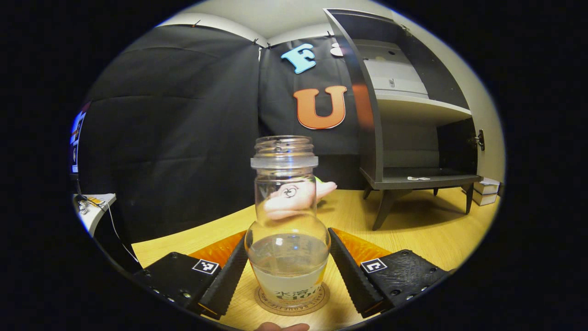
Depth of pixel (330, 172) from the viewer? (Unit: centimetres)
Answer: 70.9 cm.
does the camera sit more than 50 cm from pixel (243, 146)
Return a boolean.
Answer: True
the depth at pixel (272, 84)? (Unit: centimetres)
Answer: 79.6 cm.
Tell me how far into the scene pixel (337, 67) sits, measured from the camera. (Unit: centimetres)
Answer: 65.7 cm.
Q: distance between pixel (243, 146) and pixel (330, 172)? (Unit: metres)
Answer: 0.484 m.
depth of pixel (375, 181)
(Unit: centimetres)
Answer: 25.5 cm.
